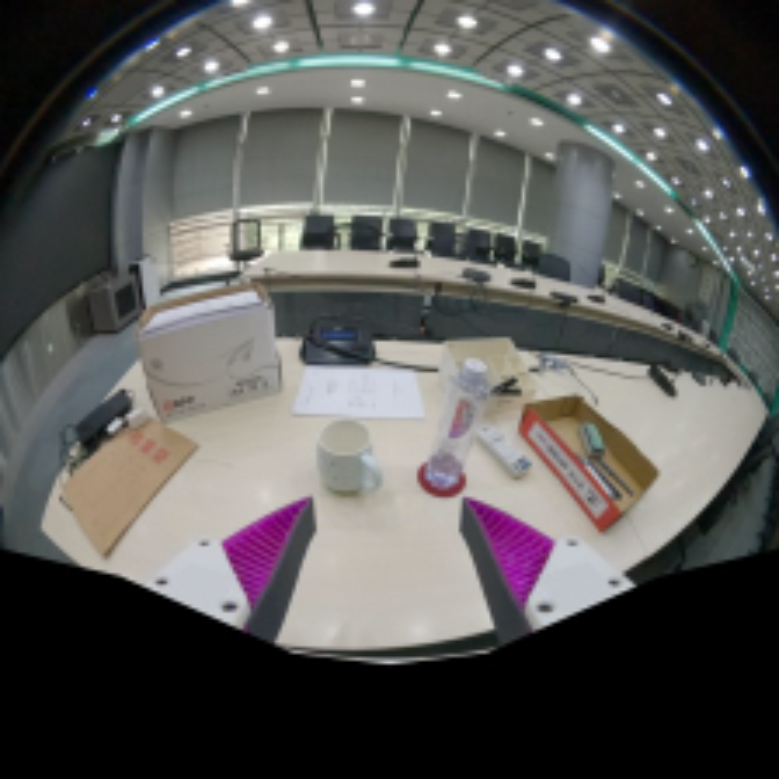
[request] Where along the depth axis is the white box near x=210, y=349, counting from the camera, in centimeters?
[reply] roughly 53.7 cm
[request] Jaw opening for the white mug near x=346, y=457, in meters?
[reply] roughly 0.084 m
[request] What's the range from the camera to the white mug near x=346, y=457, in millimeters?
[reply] roughly 430 mm
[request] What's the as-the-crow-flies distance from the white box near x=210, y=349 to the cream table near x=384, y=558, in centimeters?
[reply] roughly 50.5 cm
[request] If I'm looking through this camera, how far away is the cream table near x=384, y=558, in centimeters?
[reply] roughly 39.4 cm
